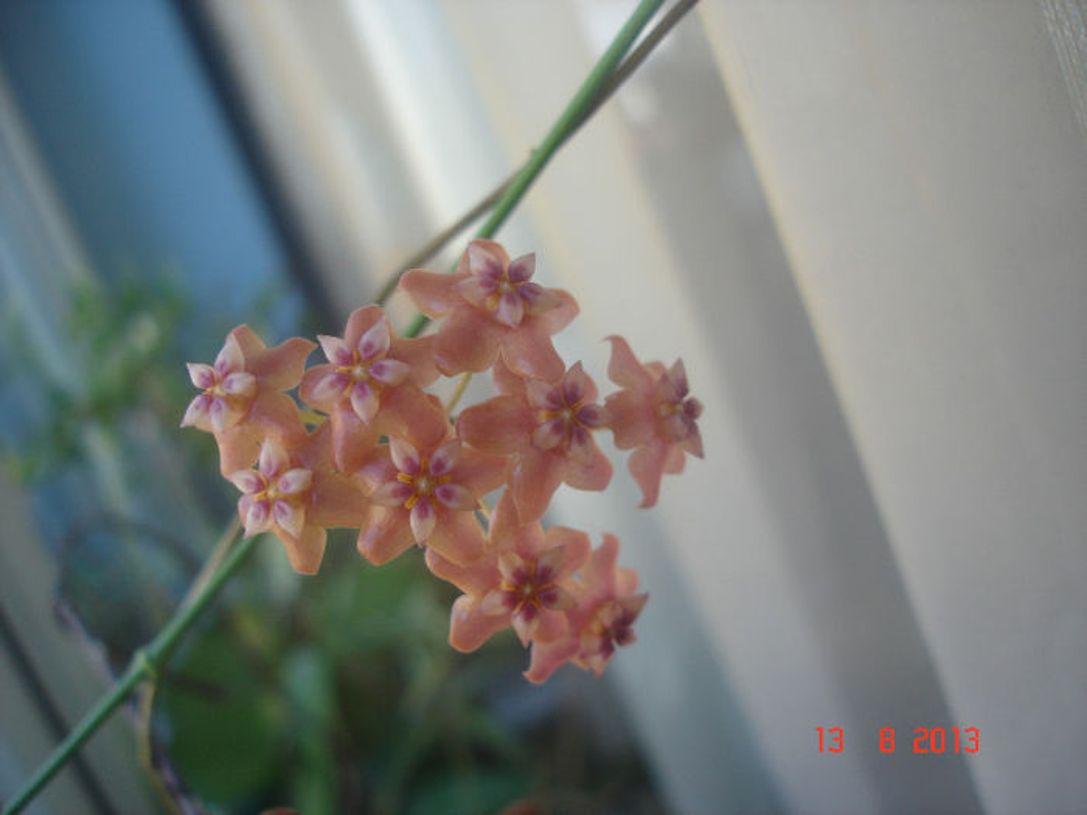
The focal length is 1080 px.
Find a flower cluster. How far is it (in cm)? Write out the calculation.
Location: (447, 460)
Endpoints: (191, 371), (652, 502)
Size in pixels = √((652 − 191)² + (502 − 371)²) = 479 px
Real size ≈ 4.8 cm
Depth = focal length × real size / size in pixels = 1080 × 4.8 / 479 = 10.8 cm
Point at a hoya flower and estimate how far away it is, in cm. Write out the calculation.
Location: (493, 312)
Endpoints: (401, 278), (550, 336)
Size in pixels = √((550 − 401)² + (336 − 278)²) = 160 px
Real size ≈ 1.6 cm
Depth = focal length × real size / size in pixels = 1080 × 1.6 / 160 = 10.8 cm
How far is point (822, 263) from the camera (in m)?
0.133
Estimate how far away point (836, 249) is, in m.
0.133
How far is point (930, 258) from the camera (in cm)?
12.8
